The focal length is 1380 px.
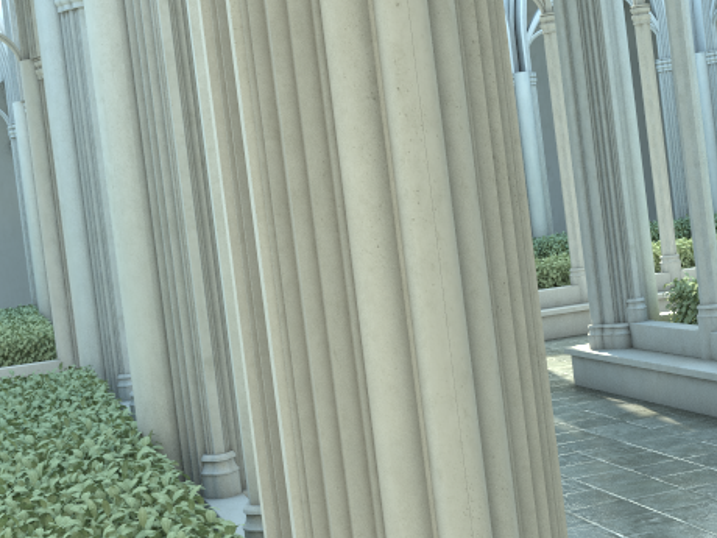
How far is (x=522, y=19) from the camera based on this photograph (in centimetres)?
2640

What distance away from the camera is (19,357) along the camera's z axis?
646 inches

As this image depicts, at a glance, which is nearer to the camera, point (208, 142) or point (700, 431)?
point (208, 142)

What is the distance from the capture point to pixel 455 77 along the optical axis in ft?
10.7

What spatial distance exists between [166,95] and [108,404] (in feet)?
8.67

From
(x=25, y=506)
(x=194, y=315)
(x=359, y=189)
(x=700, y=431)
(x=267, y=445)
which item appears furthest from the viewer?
(x=700, y=431)

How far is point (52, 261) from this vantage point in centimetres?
1589

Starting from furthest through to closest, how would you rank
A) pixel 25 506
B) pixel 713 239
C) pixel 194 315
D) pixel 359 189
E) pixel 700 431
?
pixel 713 239
pixel 700 431
pixel 194 315
pixel 25 506
pixel 359 189

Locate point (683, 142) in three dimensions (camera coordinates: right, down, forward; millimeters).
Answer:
(2623, -1020, 11167)

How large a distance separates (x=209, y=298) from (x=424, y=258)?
12.7ft

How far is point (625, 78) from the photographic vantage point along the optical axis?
12702 mm

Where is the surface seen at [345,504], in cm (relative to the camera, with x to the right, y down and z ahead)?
(-3, 56, 334)

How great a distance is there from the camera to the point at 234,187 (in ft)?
12.2

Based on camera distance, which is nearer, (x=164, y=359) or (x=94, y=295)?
(x=164, y=359)

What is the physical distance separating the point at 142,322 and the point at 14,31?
46.6 ft

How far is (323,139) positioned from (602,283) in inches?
382

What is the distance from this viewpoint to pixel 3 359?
16342 mm

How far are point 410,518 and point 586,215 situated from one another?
973 cm

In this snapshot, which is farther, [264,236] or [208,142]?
[208,142]

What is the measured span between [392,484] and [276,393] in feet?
1.21

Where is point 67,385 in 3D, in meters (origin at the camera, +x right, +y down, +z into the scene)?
(-2.08, 0.83, 9.87)

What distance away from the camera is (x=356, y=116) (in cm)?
320

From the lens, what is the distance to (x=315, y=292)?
3.31 meters
